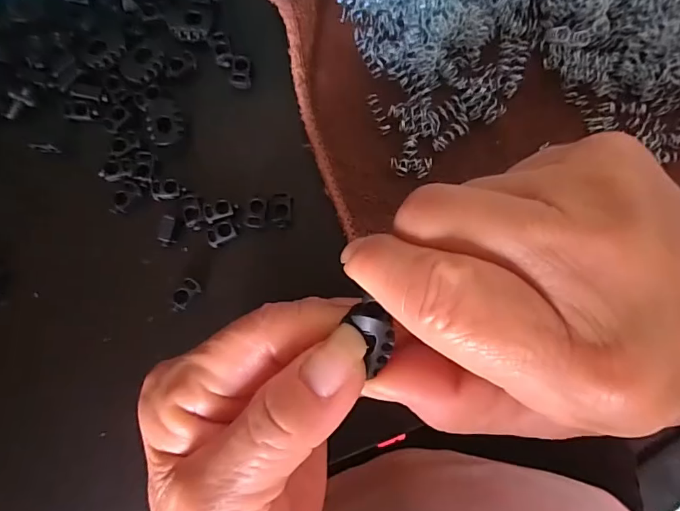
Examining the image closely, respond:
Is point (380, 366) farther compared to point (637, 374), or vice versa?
point (380, 366)

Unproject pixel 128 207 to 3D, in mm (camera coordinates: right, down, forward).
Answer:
(-94, -21, 210)

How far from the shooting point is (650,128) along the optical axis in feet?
0.705

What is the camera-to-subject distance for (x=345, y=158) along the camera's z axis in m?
0.214

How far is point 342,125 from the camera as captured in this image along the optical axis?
0.708 feet

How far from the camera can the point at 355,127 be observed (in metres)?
0.216

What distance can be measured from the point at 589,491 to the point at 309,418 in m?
0.328

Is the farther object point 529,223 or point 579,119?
point 579,119

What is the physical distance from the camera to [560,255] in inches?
4.08

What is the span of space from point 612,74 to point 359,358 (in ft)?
0.608

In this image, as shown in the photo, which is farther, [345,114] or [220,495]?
[345,114]

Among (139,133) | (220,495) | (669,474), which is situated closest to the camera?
(220,495)

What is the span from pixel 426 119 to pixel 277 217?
0.082 metres

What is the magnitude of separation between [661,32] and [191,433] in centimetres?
25.4

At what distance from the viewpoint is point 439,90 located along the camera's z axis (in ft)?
0.707

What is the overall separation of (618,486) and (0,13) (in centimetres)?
50.4

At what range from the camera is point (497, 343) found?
0.341 ft

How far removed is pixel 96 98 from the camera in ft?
0.695

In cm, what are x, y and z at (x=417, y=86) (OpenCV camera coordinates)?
(3.6, -7.8, 21.5)

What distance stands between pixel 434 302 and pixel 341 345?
34mm

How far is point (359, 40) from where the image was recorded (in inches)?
8.57

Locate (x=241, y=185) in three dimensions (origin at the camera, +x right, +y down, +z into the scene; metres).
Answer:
(-0.046, -0.032, 0.219)

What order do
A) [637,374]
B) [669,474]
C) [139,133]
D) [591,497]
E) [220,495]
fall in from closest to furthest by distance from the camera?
1. [637,374]
2. [220,495]
3. [139,133]
4. [591,497]
5. [669,474]
